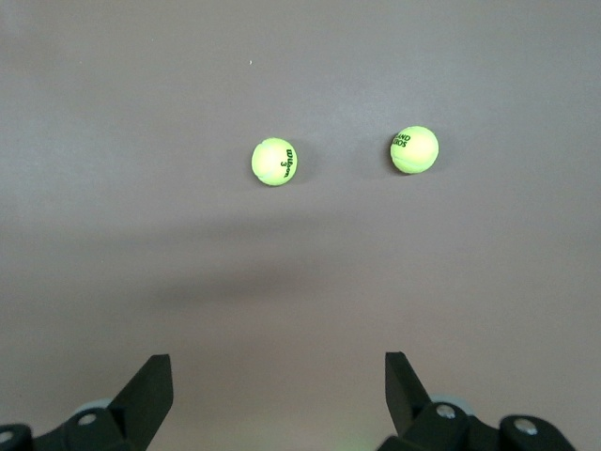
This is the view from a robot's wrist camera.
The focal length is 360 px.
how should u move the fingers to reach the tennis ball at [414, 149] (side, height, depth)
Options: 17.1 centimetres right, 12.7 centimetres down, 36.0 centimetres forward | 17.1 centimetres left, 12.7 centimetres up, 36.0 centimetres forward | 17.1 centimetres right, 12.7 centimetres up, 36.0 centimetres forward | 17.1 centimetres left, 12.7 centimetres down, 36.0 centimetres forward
17.1 centimetres right, 12.7 centimetres up, 36.0 centimetres forward
